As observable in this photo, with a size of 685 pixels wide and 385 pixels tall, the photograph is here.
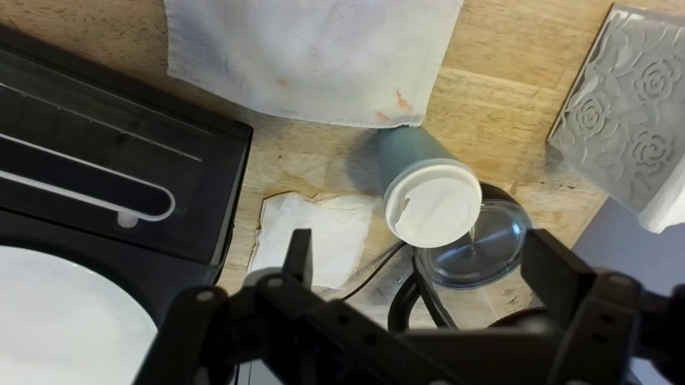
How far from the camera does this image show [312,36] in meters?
0.384

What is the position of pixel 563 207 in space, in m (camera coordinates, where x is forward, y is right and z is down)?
(0.555, 0.309, 0.017)

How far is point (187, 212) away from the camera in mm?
303

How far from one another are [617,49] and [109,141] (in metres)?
0.480

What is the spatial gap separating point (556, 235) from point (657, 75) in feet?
0.958

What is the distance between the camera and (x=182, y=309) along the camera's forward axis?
0.333 ft

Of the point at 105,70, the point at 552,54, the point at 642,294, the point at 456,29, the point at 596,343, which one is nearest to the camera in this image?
the point at 596,343

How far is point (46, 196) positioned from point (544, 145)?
50.4 cm

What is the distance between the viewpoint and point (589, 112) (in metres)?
0.422

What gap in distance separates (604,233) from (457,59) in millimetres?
386

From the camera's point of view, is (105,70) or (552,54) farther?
(552,54)

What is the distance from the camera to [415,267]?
0.522 m

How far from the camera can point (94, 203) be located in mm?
233

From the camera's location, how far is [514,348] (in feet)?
0.297

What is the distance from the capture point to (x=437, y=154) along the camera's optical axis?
34.4cm

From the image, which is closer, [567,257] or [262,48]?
[567,257]

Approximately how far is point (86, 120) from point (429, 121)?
33.9cm

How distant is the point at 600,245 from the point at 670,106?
13.10 inches

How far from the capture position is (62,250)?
25.1cm

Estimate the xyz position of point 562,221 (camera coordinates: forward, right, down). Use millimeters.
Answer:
(571, 316, 39)

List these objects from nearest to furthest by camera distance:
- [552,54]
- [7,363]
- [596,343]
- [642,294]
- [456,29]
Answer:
[596,343], [642,294], [7,363], [456,29], [552,54]

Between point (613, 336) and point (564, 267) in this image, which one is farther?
point (564, 267)

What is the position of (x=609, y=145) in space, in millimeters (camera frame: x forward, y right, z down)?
(393, 264, -49)
